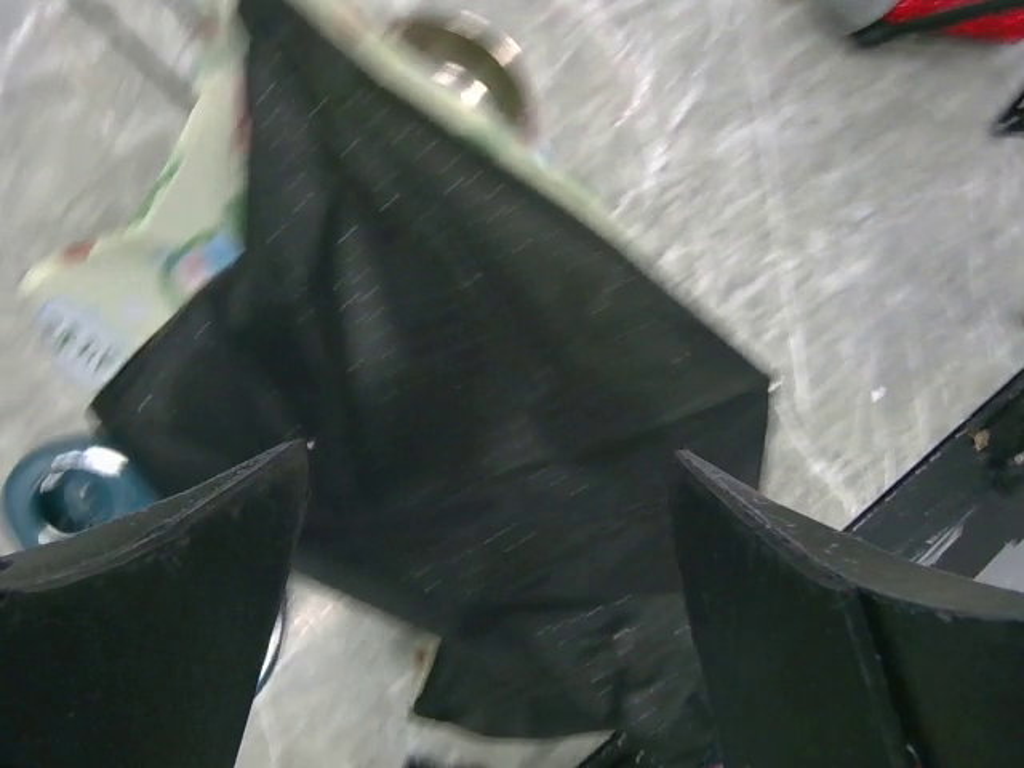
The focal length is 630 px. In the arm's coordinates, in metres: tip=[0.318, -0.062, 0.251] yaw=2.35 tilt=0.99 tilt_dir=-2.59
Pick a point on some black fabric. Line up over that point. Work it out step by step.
Black fabric: pixel (480, 400)
Going straight down, the gripper lands at: (408, 448)
Offset right in the picture: about 0.030 m
Offset up in the picture: about 0.020 m
Picture right, in the arm's axes = (cos(yaw), sin(yaw)) = (cos(2.35), sin(2.35)) = (-0.703, 0.711)
Picture up, in the arm's axes = (-sin(yaw), cos(yaw)) = (-0.711, -0.703)
Move = offset right * picture right + offset up * picture up = 0.030 * (-0.703, 0.711) + 0.020 * (-0.711, -0.703) = (-0.035, 0.007) m
Goal = tip + move = (0.318, -0.062) + (-0.035, 0.007) = (0.283, -0.055) m
Length of the move = sqrt((-0.035)^2 + 0.007^2) = 0.036 m
Lined up to begin with (within 0.02 m)? 0.036 >= 0.02, so no
